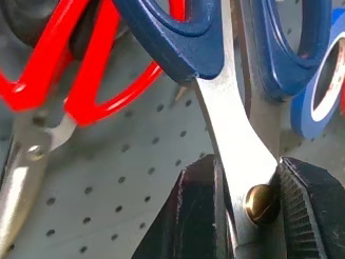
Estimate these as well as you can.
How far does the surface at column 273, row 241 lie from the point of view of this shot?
That's 0.091 meters.
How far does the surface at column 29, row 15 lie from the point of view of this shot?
That's 0.176 meters.
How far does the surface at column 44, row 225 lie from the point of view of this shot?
That's 0.253 meters.
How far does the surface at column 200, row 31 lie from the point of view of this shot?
That's 0.095 meters.
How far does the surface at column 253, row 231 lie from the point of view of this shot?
That's 0.090 meters.
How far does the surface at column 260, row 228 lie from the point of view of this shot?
That's 0.091 meters.
